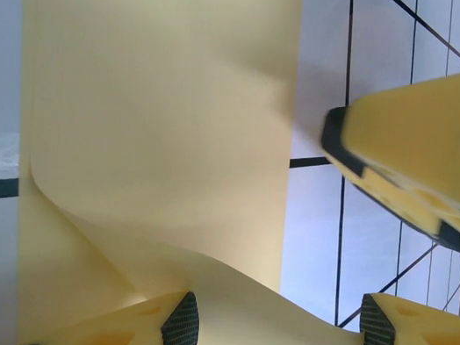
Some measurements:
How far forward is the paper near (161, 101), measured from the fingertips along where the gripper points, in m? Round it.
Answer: 0.03 m ahead.
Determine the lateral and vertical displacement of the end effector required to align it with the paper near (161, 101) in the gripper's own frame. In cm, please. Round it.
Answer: Move 3 cm to the left and 5 cm up.
